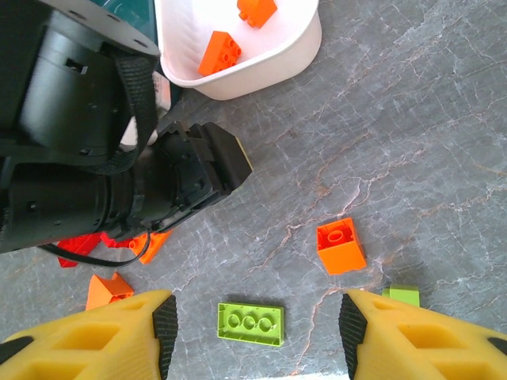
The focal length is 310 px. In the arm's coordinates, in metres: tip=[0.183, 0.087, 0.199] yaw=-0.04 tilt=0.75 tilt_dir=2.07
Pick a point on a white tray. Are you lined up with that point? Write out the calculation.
White tray: pixel (280, 49)
Where the gripper would land if lowered vertically: (350, 265)
Offset right in the image ≈ -0.039 m
Offset up in the image ≈ 0.173 m
Image right, in the arm's axes = (cos(yaw), sin(yaw)) = (cos(-0.04), sin(-0.04)) = (0.999, -0.040)
Image up, in the arm's axes = (-sin(yaw), cos(yaw)) = (0.040, 0.999)
Move = offset right × image right + offset up × image up = -0.039 × (0.999, -0.040) + 0.173 × (0.040, 0.999) = (-0.032, 0.174) m
New position = tip + move = (0.183, 0.087) + (-0.032, 0.174) = (0.151, 0.261) m
Distance to move = √((-0.032)² + 0.174²) = 0.177 m
Lined up (within 0.02 m)? 0.177 ≥ 0.02, so no
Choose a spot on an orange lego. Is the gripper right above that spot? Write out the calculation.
Orange lego: pixel (338, 248)
Where the gripper would land if lowered vertically: (350, 265)
Offset right in the image ≈ -0.008 m
Offset up in the image ≈ 0.013 m
Image right, in the arm's axes = (cos(yaw), sin(yaw)) = (cos(-0.04), sin(-0.04)) = (0.999, -0.040)
Image up, in the arm's axes = (-sin(yaw), cos(yaw)) = (0.040, 0.999)
Move = offset right × image right + offset up × image up = -0.008 × (0.999, -0.040) + 0.013 × (0.040, 0.999) = (-0.007, 0.013) m
New position = tip + move = (0.183, 0.087) + (-0.007, 0.013) = (0.176, 0.100) m
Distance to move = √((-0.007)² + 0.013²) = 0.015 m
Lined up (within 0.02 m)? 0.015 < 0.02, so yes
